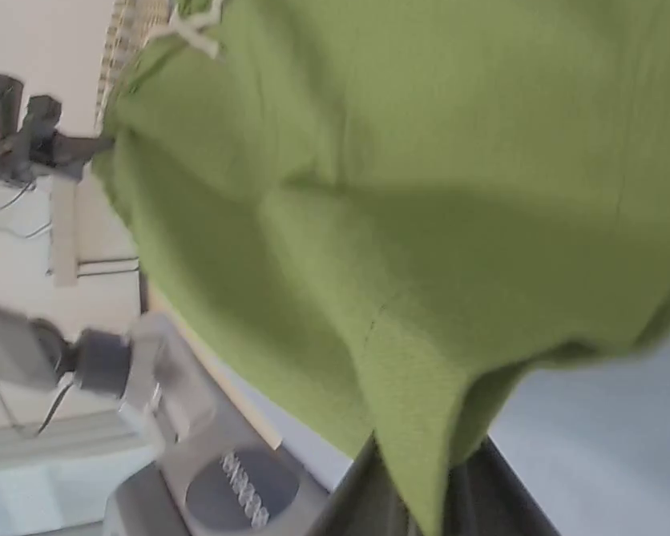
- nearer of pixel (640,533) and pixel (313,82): pixel (640,533)
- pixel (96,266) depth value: 305.0 cm
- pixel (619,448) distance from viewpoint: 8.7 cm
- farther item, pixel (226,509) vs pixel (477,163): pixel (226,509)
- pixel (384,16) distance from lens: 13.7 cm
